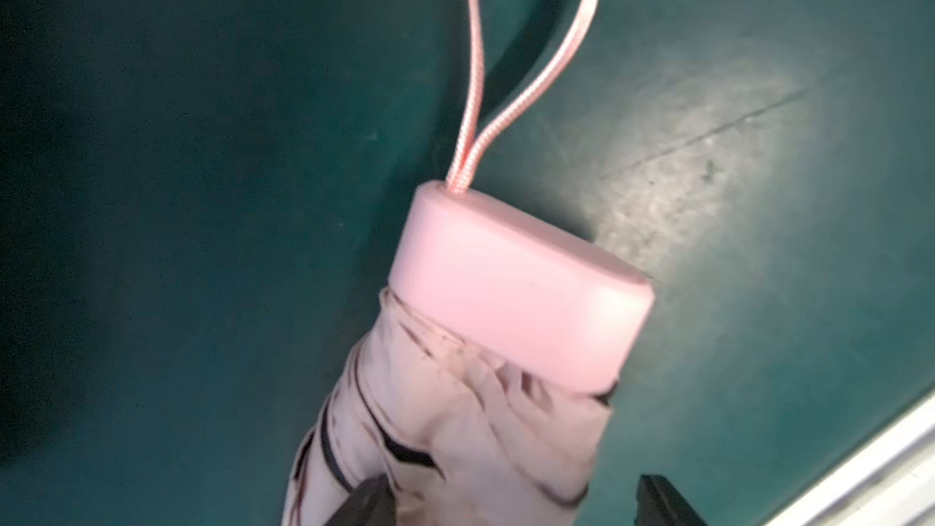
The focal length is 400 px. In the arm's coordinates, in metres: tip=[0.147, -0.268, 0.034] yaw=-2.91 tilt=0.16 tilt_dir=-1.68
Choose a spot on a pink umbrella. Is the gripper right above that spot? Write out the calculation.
Pink umbrella: pixel (477, 427)
Going straight down, the gripper lands at: (516, 485)
Offset right in the image ≈ -0.008 m
Offset up in the image ≈ 0.017 m
Image right, in the arm's axes = (cos(yaw), sin(yaw)) = (cos(-2.91), sin(-2.91)) = (-0.973, -0.230)
Image up, in the arm's axes = (-sin(yaw), cos(yaw)) = (0.230, -0.973)
Move = offset right · image right + offset up · image up = -0.008 · (-0.973, -0.230) + 0.017 · (0.230, -0.973) = (0.012, -0.015) m
Target = tip + move = (0.147, -0.268) + (0.012, -0.015) = (0.159, -0.283) m
Length of the move = √(0.012² + (-0.015)²) = 0.019 m
Lined up (within 0.02 m)? 0.019 < 0.02, so yes
